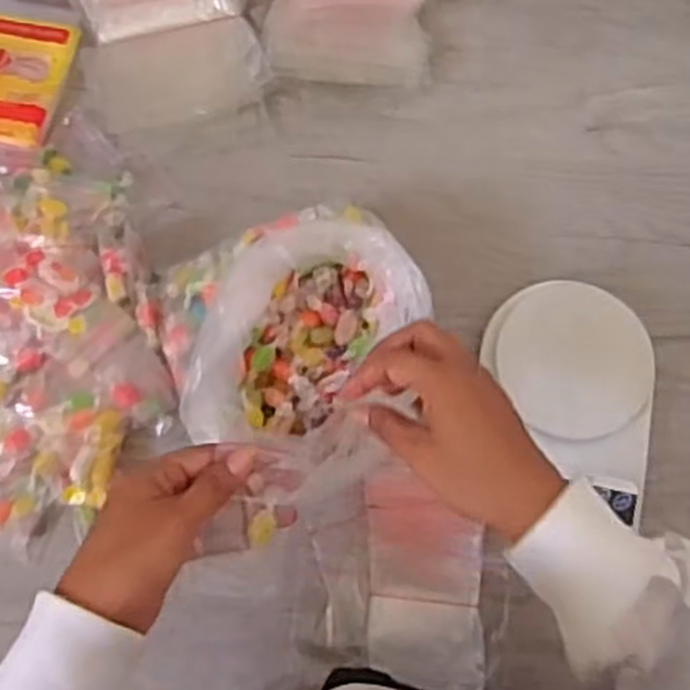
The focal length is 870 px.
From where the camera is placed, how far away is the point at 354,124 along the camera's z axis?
0.705 meters

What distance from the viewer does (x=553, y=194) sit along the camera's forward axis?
0.703m

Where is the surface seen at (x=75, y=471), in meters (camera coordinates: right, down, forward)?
(-0.193, 0.089, 0.625)

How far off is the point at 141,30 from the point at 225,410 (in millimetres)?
344

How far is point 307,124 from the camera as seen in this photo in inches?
27.83

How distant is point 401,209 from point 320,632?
0.326 meters

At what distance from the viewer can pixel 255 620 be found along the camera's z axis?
0.630m

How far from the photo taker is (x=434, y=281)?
68.7cm

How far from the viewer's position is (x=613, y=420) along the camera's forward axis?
0.618 m

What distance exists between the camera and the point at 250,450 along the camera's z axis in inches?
19.06

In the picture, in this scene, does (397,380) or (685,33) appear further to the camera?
(685,33)

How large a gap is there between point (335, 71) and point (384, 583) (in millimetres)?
395

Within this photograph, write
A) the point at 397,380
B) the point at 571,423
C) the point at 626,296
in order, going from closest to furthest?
1. the point at 397,380
2. the point at 571,423
3. the point at 626,296

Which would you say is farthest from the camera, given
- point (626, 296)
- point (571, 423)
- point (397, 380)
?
point (626, 296)

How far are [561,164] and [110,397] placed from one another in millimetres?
403

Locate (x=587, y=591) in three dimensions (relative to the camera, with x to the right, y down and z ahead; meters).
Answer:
(0.117, 0.118, 0.429)

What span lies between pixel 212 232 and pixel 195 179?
0.050m

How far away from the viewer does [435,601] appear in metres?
0.621

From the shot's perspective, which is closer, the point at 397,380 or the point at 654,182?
the point at 397,380

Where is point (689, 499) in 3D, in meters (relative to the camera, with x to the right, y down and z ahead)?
(0.252, 0.113, 0.649)

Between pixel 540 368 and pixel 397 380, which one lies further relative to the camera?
pixel 540 368

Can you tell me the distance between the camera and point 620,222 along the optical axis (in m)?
0.691

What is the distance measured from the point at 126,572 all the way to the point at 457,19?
0.528 meters
